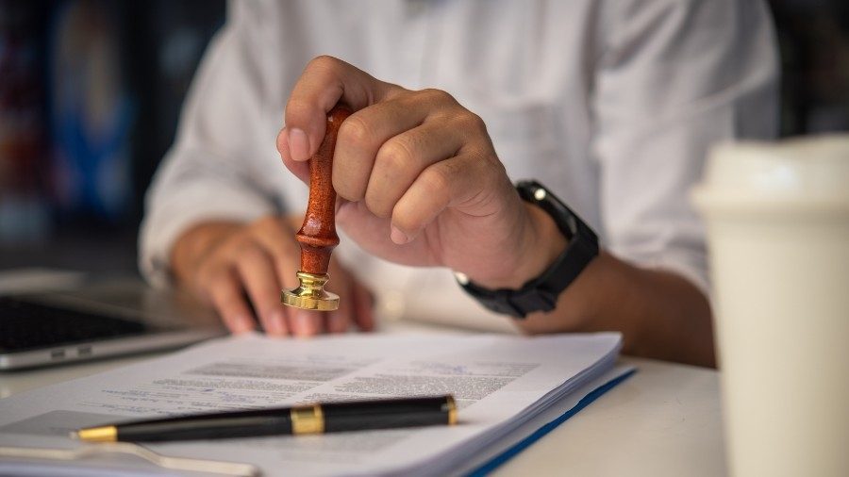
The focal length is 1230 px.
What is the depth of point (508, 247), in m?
0.54
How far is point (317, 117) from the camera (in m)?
0.48
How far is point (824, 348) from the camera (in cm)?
36.6
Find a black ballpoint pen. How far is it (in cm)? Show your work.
Pixel: (283, 420)
Edge pixels: (74, 435), (456, 409)
Apparent size = √((456 − 74)² + (435 − 409)²) = 383 px
Real size ≈ 13.3 cm
Distance from the camera = focal length × real size / apparent size = 1230 × 13.3 / 383 = 42.7 cm
